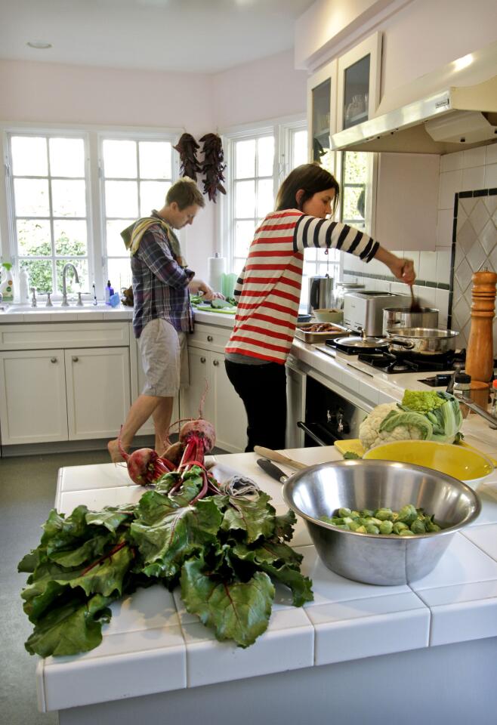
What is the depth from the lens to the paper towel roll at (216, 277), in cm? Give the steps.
Edges: (217, 256), (217, 292)
Real span across the line of sight ≈ 27.4 cm
Apparent span = 292 − 256 = 36 px
Focal length ≈ 650 px
Depth = focal length × real span ÷ apparent span = 650 × 27.4 ÷ 36 = 494.7 cm
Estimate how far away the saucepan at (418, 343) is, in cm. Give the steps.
Edges: (387, 340), (455, 343)
Real span across the line of sight ≈ 25.1 cm
Apparent span = √((455 − 387)² + (343 − 340)²) = 68 px
Depth = focal length × real span ÷ apparent span = 650 × 25.1 ÷ 68 = 239.9 cm
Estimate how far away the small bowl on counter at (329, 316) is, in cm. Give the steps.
Edges: (312, 313), (343, 316)
Real span across the line of sight ≈ 15.8 cm
Apparent span = √((343 − 312)² + (316 − 313)²) = 31 px
Depth = focal length × real span ÷ apparent span = 650 × 15.8 ÷ 31 = 331.3 cm
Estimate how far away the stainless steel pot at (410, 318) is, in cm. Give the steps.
Edges: (382, 321), (438, 316)
Real span across the line of sight ≈ 23.2 cm
Apparent span = √((438 − 382)² + (321 − 316)²) = 56 px
Depth = focal length × real span ÷ apparent span = 650 × 23.2 ÷ 56 = 269.3 cm
